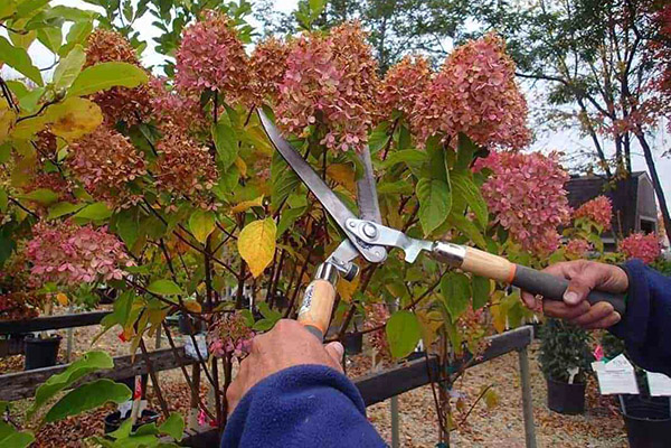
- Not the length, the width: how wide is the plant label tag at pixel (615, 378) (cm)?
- about 16.8 cm
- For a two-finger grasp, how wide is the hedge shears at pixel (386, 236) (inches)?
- about 9.7 in
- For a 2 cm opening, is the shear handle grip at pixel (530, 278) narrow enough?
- no
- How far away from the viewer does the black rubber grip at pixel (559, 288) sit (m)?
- about 1.215 m
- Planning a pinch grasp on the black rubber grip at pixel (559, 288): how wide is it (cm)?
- about 2.8 cm
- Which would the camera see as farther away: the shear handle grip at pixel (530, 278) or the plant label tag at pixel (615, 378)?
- the plant label tag
